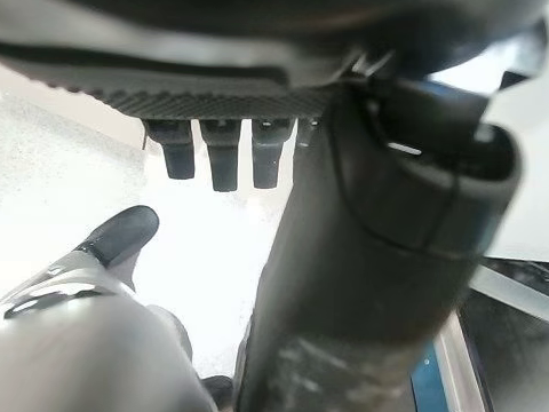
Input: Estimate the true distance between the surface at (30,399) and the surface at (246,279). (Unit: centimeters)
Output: 56.5 centimeters.
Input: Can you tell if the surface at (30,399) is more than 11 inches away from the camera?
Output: No.
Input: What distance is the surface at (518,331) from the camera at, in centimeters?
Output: 60.7 centimeters.
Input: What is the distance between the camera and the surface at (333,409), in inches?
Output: 2.9 inches.
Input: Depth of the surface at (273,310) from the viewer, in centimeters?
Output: 6.6 centimeters.
